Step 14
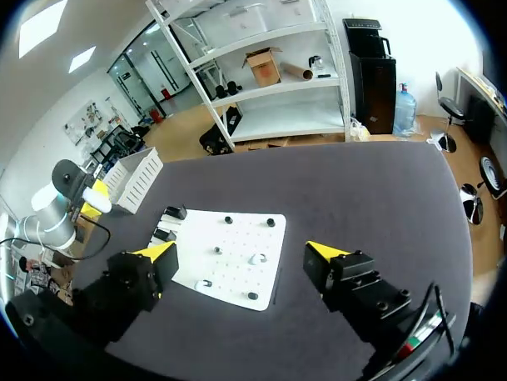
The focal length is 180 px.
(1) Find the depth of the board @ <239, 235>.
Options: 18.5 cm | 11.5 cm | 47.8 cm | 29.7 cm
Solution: 29.7 cm
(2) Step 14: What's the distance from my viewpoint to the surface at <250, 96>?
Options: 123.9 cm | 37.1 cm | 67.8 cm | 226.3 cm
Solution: 123.9 cm
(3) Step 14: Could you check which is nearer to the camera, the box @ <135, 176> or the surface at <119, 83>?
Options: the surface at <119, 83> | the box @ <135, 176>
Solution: the box @ <135, 176>
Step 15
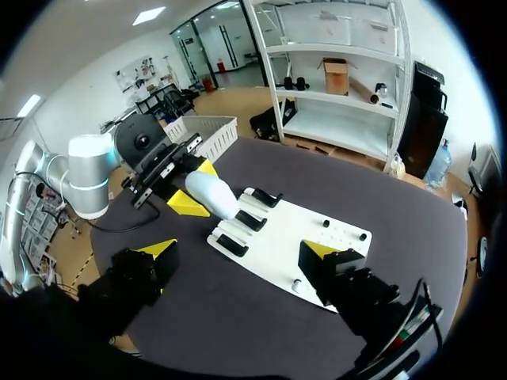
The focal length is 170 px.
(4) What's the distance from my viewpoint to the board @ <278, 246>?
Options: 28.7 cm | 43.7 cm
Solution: 28.7 cm
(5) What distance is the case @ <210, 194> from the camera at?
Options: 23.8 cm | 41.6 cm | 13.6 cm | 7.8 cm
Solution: 13.6 cm
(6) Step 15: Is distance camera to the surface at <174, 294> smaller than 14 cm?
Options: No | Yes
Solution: No
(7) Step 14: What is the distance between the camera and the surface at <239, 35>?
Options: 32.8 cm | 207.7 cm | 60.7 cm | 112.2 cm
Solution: 112.2 cm
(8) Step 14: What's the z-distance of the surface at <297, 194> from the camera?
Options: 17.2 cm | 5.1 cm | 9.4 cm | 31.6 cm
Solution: 31.6 cm
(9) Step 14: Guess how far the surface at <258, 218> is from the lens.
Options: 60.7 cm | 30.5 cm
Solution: 30.5 cm
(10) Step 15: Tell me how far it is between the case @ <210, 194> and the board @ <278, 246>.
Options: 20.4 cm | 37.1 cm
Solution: 20.4 cm
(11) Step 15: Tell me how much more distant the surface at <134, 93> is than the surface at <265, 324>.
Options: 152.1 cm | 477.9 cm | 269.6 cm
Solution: 269.6 cm
